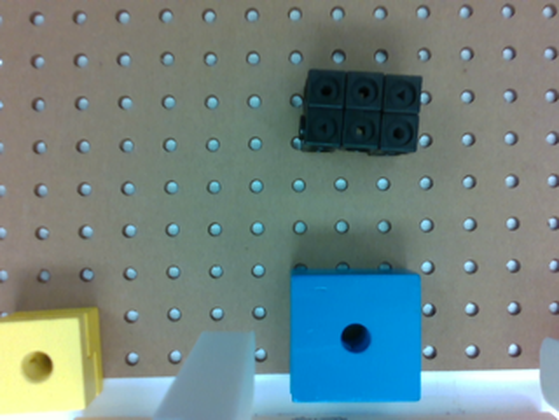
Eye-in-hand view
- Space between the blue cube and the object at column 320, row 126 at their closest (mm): 65
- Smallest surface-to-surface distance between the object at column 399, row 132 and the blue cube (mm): 63
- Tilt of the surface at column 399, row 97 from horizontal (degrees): 8
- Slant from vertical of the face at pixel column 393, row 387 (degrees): 88
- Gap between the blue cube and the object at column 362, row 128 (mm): 63
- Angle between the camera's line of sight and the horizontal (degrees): 89
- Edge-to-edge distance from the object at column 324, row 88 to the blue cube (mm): 86
